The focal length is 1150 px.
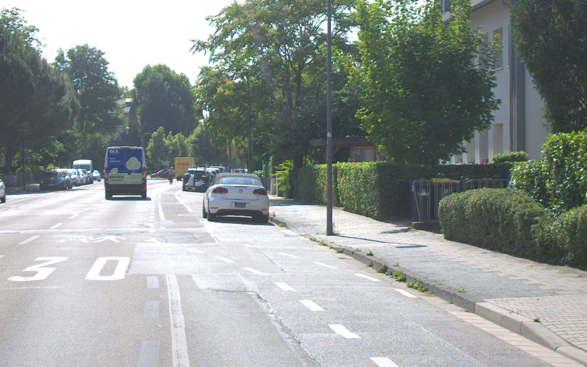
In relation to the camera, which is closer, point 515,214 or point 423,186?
point 515,214

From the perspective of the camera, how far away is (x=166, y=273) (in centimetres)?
1730

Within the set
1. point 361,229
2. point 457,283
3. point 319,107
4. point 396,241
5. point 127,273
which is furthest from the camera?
point 319,107

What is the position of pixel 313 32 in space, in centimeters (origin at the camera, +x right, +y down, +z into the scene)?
(98, -744, 5683)

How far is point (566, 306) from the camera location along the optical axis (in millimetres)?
12764

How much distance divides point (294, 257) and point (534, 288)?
22.3ft

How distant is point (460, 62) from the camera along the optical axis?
30200mm

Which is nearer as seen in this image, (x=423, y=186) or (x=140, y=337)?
(x=140, y=337)

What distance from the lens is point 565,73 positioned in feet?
72.9

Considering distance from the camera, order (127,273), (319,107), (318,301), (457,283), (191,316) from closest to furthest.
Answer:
1. (191,316)
2. (318,301)
3. (457,283)
4. (127,273)
5. (319,107)

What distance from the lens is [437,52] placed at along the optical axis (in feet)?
101

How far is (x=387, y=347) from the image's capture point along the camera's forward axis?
1031 centimetres

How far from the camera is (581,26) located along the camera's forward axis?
22653mm

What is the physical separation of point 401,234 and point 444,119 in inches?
182

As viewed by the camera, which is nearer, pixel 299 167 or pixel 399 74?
pixel 399 74

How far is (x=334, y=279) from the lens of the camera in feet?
54.8

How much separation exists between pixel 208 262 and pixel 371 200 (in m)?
14.0

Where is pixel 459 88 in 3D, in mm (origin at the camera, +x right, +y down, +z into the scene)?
(4365, -2466, 30242)

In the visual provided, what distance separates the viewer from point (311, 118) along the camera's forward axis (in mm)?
48587

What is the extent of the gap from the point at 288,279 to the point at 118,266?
346cm

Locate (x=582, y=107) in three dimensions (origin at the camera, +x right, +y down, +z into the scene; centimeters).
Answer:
(563, -146, 2241)

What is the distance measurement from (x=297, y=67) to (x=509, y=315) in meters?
41.4

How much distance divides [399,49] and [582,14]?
320 inches
